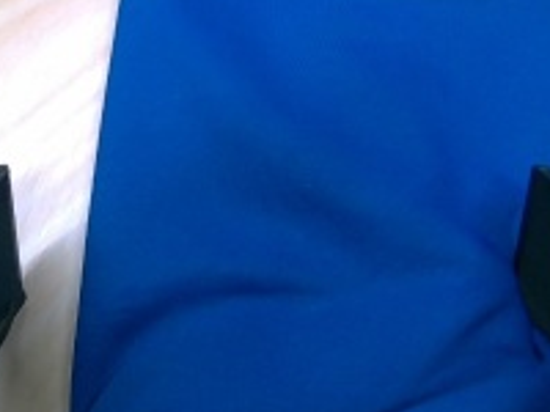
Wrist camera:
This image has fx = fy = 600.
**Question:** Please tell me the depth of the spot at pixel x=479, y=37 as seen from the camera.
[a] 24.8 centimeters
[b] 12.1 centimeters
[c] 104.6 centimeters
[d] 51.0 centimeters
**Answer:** b

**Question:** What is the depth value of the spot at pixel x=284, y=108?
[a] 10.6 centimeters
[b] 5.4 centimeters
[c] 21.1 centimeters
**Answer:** a

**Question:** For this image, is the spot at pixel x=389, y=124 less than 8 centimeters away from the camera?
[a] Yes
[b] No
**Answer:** b

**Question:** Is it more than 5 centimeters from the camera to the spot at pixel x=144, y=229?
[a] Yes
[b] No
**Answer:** a

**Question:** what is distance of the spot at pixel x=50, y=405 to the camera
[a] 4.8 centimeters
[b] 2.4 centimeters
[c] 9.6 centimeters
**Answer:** c

